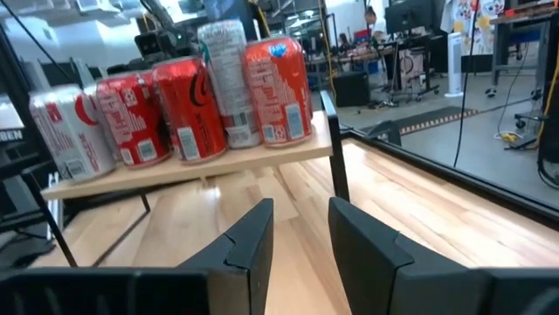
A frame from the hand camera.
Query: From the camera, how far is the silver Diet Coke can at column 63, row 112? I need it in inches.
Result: It's 13.5 in away.
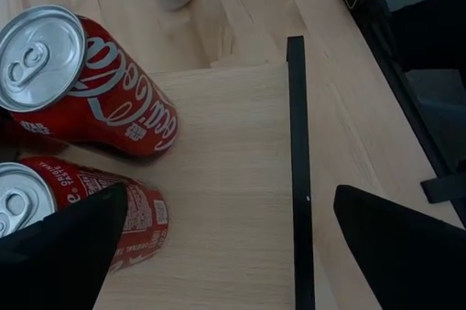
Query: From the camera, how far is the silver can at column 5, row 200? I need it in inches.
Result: It's 4.7 in away.
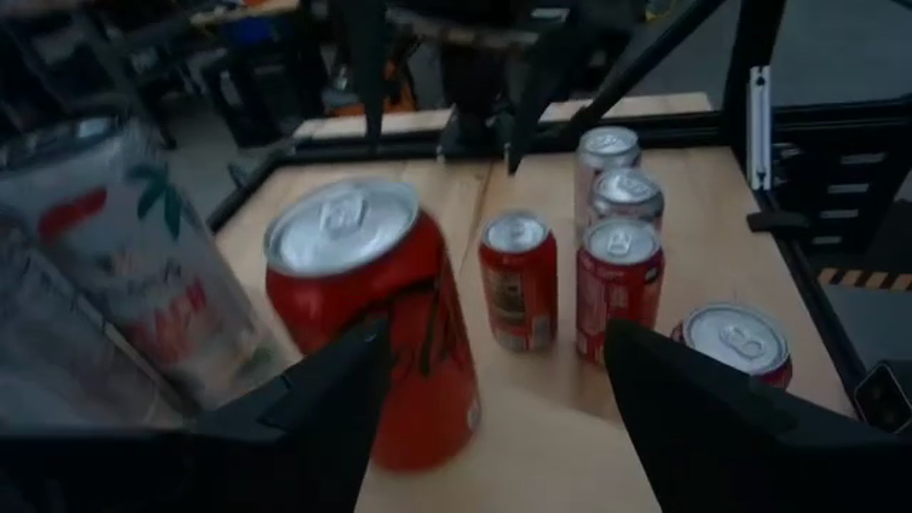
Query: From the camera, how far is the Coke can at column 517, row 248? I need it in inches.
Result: It's 14.2 in away.
